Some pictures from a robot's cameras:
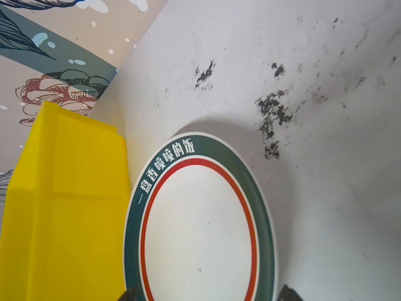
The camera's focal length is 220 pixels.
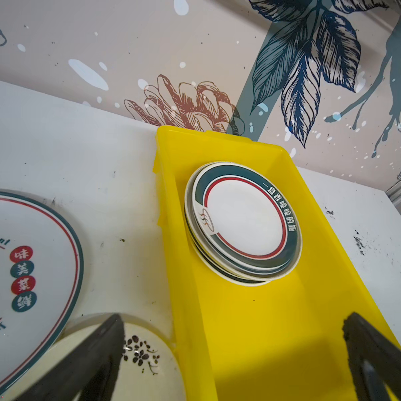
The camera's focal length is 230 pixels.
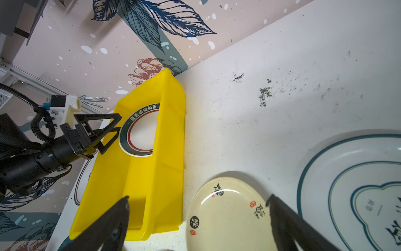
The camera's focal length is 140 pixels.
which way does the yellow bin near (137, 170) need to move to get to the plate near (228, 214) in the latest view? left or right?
Right

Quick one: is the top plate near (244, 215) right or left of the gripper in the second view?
Right

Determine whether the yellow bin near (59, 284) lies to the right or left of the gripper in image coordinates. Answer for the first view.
Left

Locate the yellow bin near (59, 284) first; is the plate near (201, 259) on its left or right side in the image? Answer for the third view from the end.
Right

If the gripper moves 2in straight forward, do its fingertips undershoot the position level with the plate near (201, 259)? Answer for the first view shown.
Yes

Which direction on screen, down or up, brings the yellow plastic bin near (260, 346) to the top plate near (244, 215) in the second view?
Up

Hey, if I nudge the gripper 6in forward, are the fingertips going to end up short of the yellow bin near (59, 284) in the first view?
No

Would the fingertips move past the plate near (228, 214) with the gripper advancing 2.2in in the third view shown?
No

